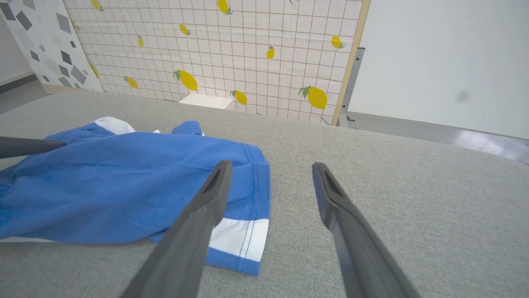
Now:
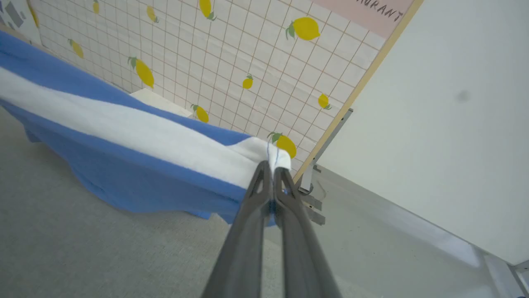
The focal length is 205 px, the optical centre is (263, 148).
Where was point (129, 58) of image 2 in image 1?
[174, 73]
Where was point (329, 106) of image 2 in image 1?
[342, 45]
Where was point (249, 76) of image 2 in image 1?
[270, 47]
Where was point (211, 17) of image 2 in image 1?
[229, 12]
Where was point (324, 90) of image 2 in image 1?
[334, 32]
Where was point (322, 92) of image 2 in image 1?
[333, 35]
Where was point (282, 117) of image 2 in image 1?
[306, 71]
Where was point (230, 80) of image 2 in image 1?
[256, 57]
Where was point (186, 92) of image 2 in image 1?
[223, 82]
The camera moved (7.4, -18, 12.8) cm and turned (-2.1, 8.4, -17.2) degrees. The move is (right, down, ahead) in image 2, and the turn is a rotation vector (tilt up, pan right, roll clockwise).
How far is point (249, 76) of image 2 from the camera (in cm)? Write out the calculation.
In image 1: (270, 47)
Lens distortion: small
Corrected for the turn = (270, 47) rotated by (2.1, -8.4, 17.2) degrees = (271, 40)
Parallax in y = 40 − 76 = -36 px
Pixels from centre = 40 − 148 = -108 px
Depth = (focal length × move down − pixels from centre × move ahead) ÷ parallax = (205 × (-18) − (-108) × 12.8) ÷ (-36) = (-3690 − (-1382.4)) ÷ (-36) = -2307.6 ÷ (-36) = 64.1 cm
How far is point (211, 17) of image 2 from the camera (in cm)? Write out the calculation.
In image 1: (229, 12)
Lens distortion: small
Corrected for the turn = (229, 12) rotated by (2.1, -8.4, 17.2) degrees = (242, -11)
Parallax in x = 242 − 211 = 31 px
Pixels from centre = 242 − 263 = -21 px
Depth = (focal length × move right − pixels from centre × move ahead) ÷ parallax = (205 × 7.4 − (-21) × 12.8) ÷ 31 = (1517 − (-268.8)) ÷ 31 = 1785.8 ÷ 31 = 57.6 cm
